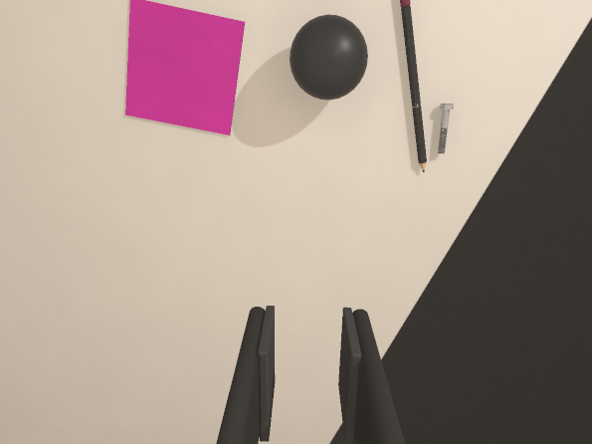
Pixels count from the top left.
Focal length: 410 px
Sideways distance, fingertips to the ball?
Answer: Roughly 1.5 centimeters right for the ball.
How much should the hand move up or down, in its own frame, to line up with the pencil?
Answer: I'd say 6.9 centimeters up.
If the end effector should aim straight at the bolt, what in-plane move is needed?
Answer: 11.3 centimeters right and 3.6 centimeters up should do it.
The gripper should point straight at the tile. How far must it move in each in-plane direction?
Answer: The move is 9.8 centimeters left and 8.1 centimeters up.
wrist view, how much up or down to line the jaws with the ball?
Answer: The ball is 8.4 centimeters up.
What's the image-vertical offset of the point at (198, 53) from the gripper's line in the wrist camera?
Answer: I'd say 9.0 centimeters up.
